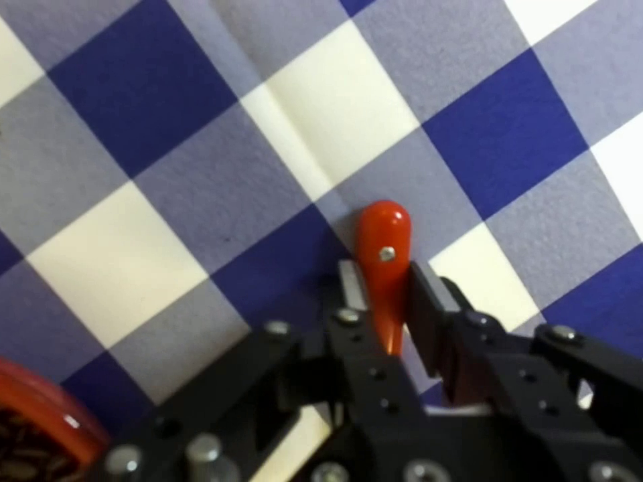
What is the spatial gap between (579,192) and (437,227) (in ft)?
0.169

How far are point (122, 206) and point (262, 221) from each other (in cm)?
4.6

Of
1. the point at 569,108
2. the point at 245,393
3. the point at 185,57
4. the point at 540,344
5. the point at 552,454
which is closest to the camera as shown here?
the point at 552,454

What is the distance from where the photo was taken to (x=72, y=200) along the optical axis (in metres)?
0.152

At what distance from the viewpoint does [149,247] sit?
15.8 cm

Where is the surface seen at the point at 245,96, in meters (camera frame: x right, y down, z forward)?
(-0.024, -0.046, 0.154)

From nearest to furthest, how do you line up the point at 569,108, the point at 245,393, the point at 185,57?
the point at 245,393 → the point at 185,57 → the point at 569,108

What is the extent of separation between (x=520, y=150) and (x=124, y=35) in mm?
133

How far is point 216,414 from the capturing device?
91 mm

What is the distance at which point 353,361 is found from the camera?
0.104 meters

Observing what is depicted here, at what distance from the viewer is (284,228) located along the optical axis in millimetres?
164

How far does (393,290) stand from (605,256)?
0.264 feet

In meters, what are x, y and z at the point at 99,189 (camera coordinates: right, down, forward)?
(-0.071, -0.017, 0.153)

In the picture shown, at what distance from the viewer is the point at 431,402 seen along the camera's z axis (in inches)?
5.16

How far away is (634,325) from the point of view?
0.619 feet

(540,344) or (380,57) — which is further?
(380,57)

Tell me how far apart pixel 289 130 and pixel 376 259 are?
0.050 m

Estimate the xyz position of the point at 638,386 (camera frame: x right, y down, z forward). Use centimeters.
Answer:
(6.4, 3.0, 10.4)

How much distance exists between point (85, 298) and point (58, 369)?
0.089 ft

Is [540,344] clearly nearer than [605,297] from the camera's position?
Yes

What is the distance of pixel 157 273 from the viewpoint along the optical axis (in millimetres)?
160

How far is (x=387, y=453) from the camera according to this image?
0.075 m
